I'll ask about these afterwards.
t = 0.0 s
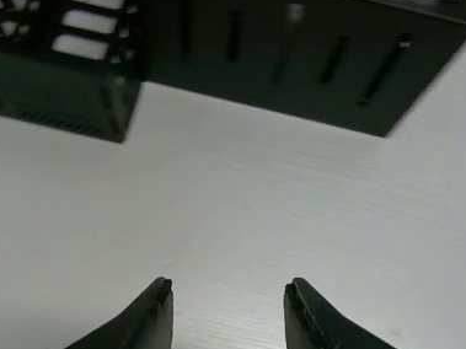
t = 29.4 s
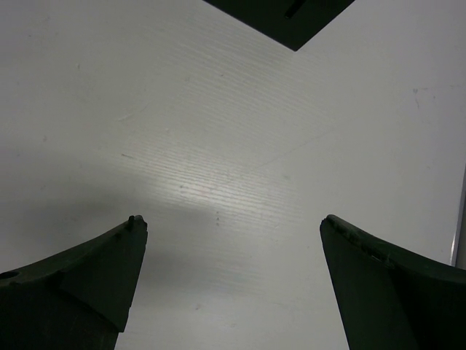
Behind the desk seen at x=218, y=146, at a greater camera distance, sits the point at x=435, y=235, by 8.3 centimetres.
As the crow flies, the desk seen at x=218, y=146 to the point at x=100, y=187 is 10.6 centimetres.
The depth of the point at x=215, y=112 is 26.4 centimetres.
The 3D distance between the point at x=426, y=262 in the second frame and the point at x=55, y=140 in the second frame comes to 24.8 centimetres.
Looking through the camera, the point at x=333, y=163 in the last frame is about 30.2 centimetres away.
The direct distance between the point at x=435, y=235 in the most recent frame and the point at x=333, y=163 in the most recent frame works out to 17.1 centimetres.
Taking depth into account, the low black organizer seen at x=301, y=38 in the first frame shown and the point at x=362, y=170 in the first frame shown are 11.7 centimetres apart.
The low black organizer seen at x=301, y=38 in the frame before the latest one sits 28.4 centimetres from the camera.
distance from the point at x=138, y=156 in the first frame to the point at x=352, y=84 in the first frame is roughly 15.3 centimetres
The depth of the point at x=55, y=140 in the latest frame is 22.3 centimetres.
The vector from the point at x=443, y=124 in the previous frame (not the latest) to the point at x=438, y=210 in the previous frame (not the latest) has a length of 7.1 centimetres.
